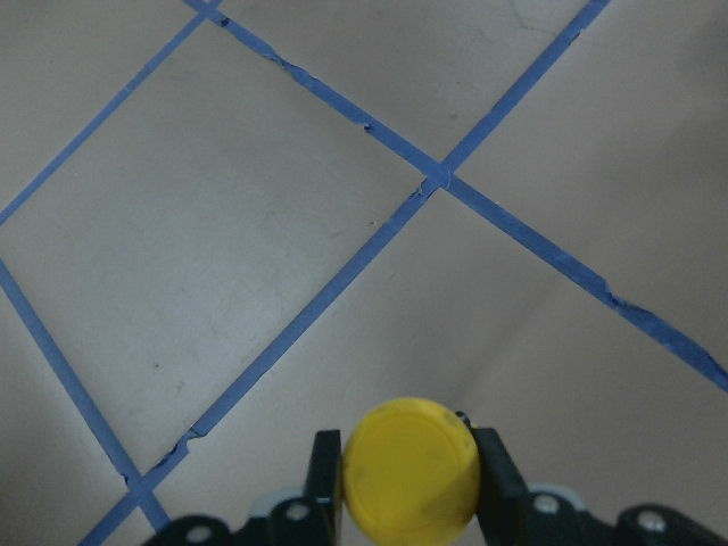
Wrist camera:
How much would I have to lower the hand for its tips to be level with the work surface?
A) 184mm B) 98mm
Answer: B
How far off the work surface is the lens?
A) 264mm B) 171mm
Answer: A
